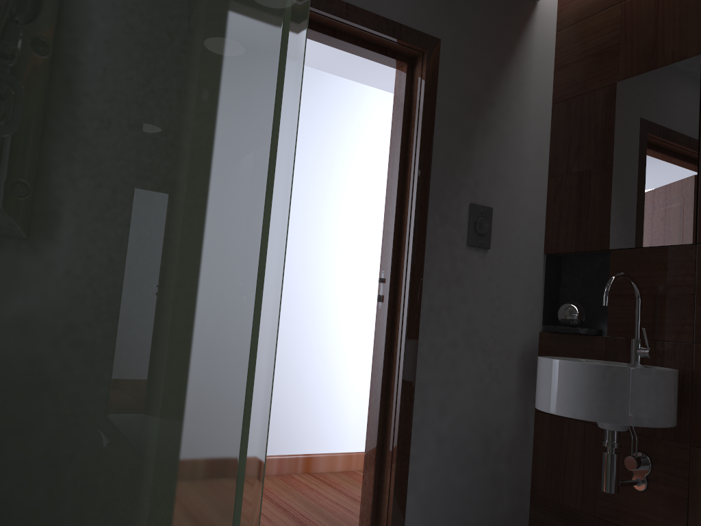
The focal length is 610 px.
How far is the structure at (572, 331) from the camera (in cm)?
233.0
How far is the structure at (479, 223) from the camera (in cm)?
231.5
